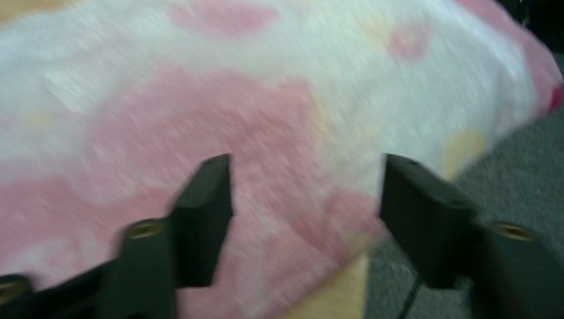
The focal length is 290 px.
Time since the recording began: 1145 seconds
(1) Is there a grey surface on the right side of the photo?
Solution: Yes, a grey surface is visible on the right.
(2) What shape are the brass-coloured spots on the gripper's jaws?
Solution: Round
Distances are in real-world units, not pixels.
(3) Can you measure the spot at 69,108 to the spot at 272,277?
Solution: Measured in 3D, the distance from the spot at 69,108 to the spot at 272,277 is 14.4 centimeters.
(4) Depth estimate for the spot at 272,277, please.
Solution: The distance between the camera and the spot at 272,277 comes out to 13.7 centimeters.
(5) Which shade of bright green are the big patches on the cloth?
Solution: The big patches on the cloth are pink, not green.
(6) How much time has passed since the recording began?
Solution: 1145 seconds
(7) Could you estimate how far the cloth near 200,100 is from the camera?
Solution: The z-distance from the camera to the cloth near 200,100 is 16.5 centimeters.
